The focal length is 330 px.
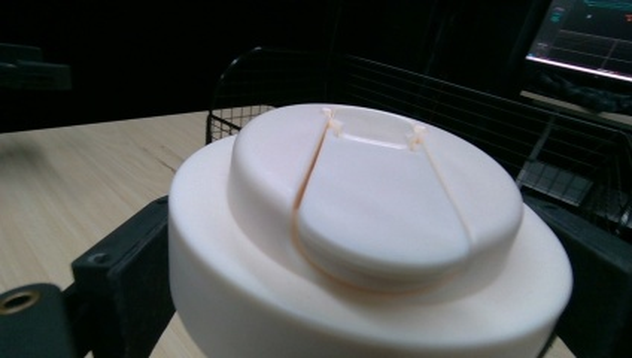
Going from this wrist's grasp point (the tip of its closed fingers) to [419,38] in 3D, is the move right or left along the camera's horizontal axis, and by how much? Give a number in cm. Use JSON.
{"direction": "right", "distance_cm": 47.7}

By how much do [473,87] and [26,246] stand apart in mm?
1707

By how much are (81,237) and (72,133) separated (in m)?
0.245

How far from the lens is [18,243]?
26.4cm

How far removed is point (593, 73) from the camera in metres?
1.479

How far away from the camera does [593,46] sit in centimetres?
147.1

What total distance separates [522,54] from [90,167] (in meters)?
1.779

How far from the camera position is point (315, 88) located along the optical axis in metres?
1.742

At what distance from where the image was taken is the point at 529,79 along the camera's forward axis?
133.0cm

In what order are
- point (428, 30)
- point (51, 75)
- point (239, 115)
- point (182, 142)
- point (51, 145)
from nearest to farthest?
point (51, 75) → point (51, 145) → point (182, 142) → point (239, 115) → point (428, 30)

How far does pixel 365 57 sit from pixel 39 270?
166.0 cm

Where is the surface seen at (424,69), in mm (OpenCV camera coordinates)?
(534, -539, 1590)

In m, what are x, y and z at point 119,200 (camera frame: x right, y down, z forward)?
(-0.204, 0.023, 0.337)

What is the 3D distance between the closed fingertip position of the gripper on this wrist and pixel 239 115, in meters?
0.571

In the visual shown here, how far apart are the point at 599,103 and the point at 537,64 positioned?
499 millimetres

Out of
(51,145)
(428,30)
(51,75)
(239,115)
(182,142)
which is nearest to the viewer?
(51,75)

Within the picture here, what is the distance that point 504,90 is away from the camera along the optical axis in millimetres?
1520

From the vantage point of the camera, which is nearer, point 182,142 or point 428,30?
point 182,142

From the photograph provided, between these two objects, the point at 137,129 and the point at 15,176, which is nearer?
the point at 15,176

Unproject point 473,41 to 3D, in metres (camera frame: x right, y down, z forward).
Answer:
(0.738, -0.645, 1.506)

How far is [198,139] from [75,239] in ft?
0.851

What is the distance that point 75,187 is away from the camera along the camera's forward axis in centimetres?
34.3

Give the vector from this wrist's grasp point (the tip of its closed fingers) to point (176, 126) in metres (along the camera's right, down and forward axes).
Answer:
(-0.241, -0.095, 0.428)

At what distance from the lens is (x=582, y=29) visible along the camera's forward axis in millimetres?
1484

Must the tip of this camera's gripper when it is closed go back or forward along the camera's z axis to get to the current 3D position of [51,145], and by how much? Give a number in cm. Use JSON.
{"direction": "forward", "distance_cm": 29.8}

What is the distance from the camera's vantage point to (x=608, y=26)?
1429mm

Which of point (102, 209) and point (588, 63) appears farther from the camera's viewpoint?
point (588, 63)
